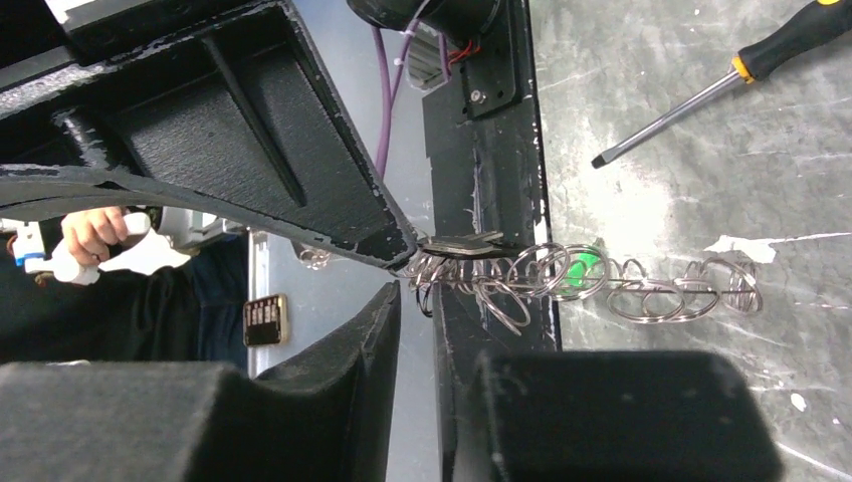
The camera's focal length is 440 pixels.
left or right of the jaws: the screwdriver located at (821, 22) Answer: right
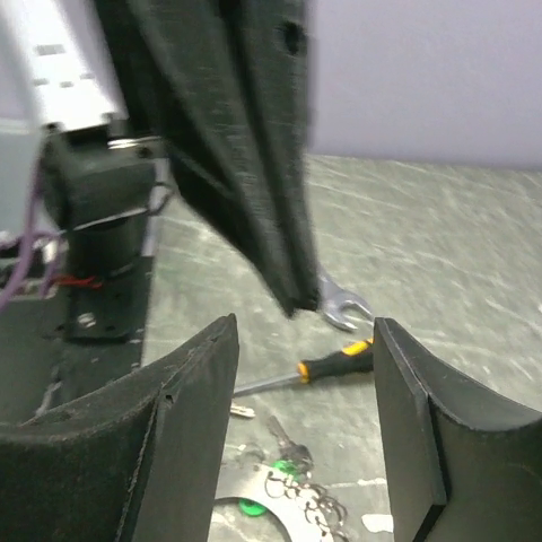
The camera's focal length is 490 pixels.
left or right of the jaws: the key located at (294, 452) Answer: left
